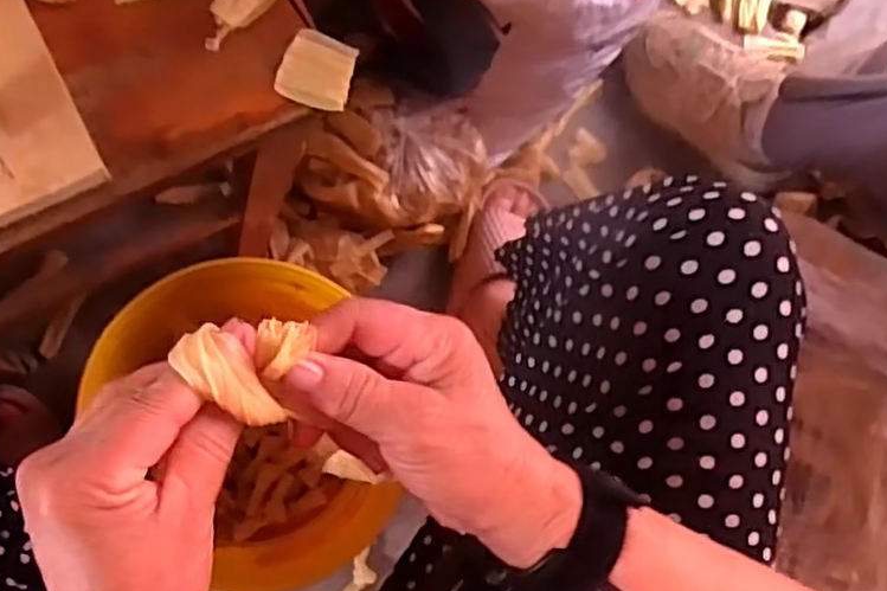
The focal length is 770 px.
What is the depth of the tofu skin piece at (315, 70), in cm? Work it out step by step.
Opposite edges: (281, 58), (350, 88)
Real size ≈ 3.9 cm
Size in pixels = √((350 - 281)² + (88 - 58)²) = 75 px
Depth = focal length · real size / size in pixels = 770 · 3.9 / 75 = 40.0 cm
